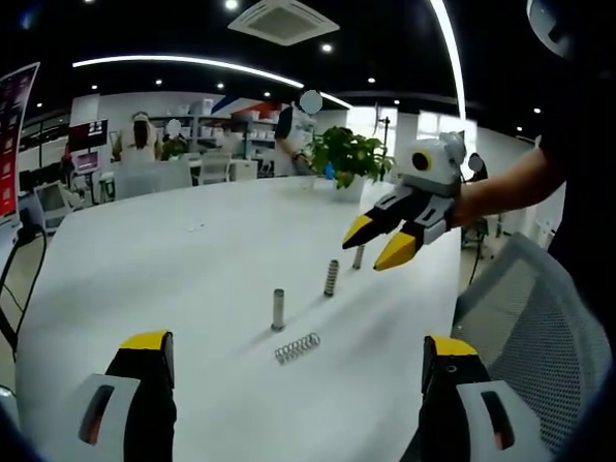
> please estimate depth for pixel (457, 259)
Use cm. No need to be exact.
Maybe 47 cm.
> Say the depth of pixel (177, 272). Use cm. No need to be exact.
I'd estimate 32 cm.
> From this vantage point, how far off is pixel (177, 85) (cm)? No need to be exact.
Close to 352 cm.
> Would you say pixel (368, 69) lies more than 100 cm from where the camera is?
yes
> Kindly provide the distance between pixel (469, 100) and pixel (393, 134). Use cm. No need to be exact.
They're about 224 cm apart.
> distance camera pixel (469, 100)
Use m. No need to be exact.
Depth: 3.08 m.
